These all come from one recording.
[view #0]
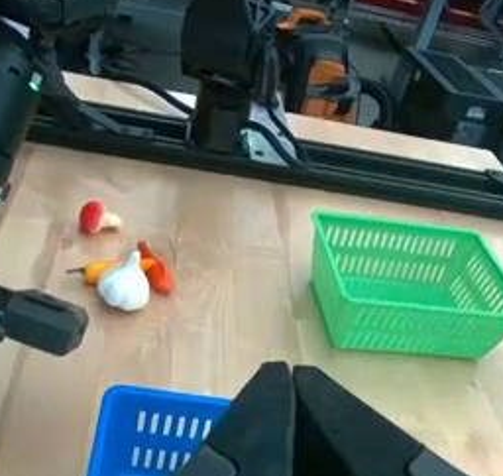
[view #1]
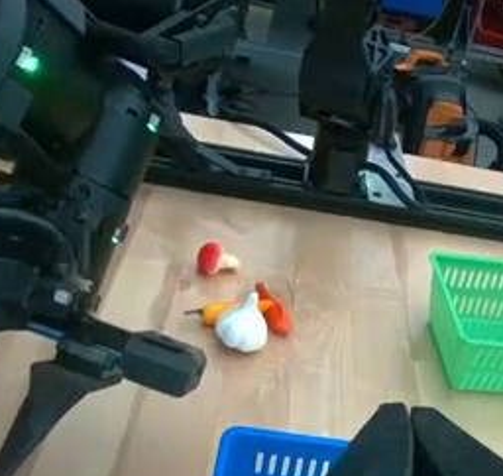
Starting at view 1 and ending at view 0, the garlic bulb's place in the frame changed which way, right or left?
left
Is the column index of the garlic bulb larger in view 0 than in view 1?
no
